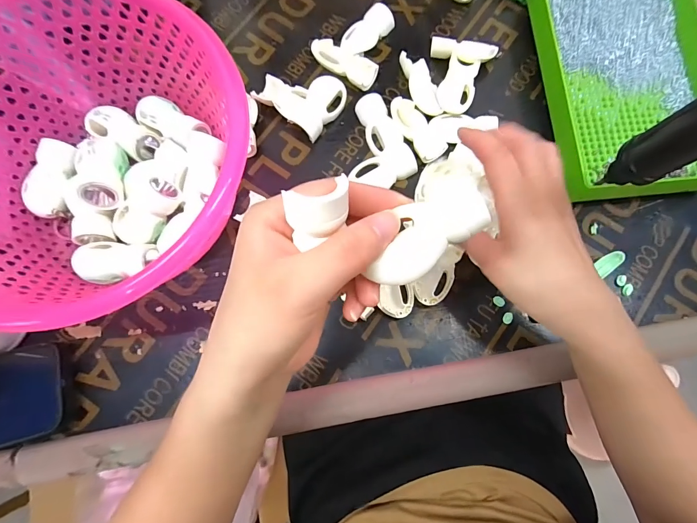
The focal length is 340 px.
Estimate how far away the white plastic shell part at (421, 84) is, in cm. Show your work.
Edges: (405, 52), (426, 114)
Actual span ~ 6.4 cm
Span in pixels = sqrt((426 - 405)**2 + (114 - 52)**2) = 65 px
Distance = focal length * actual span / span in pixels = 340 * 6.4 / 65 = 33.5 cm
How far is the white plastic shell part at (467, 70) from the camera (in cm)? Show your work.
Edges: (462, 40), (462, 114)
Actual span ~ 7.5 cm
Span in pixels = 114 - 40 = 74 px
Distance = focal length * actual span / span in pixels = 340 * 7.5 / 74 = 34.5 cm
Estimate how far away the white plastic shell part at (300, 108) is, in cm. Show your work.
Edges: (269, 74), (332, 122)
Actual span ~ 7.8 cm
Span in pixels = sqrt((332 - 269)**2 + (122 - 74)**2) = 79 px
Distance = focal length * actual span / span in pixels = 340 * 7.8 / 79 = 33.6 cm
